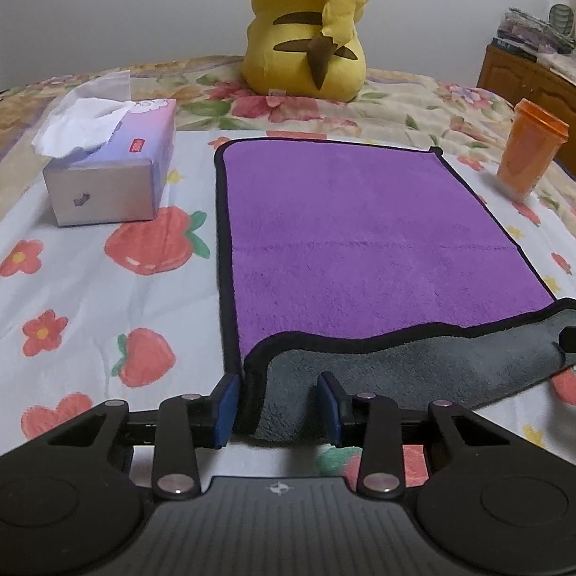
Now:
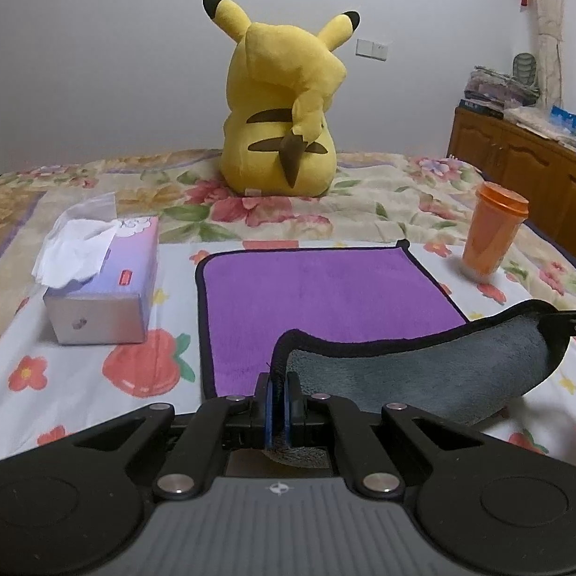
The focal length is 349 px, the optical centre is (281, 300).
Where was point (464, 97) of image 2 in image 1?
[496, 36]
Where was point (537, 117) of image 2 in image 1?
[572, 66]
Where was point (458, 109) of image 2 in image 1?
[490, 47]
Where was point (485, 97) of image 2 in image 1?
[519, 38]
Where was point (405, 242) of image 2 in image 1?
[438, 149]
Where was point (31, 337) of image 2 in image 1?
[28, 223]
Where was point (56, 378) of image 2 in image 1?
[51, 261]
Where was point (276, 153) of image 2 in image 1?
[303, 54]
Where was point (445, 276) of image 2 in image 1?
[480, 188]
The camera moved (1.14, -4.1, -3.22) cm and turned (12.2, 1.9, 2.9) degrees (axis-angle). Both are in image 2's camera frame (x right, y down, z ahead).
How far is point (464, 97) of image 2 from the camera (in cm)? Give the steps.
Same point in image 1: (496, 36)
Lens distortion: too large to triangulate
Depth ≈ 155.2 cm
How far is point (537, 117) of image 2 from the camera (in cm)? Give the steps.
Same point in image 1: (572, 66)
Lens distortion: too large to triangulate
Depth ≈ 116.1 cm
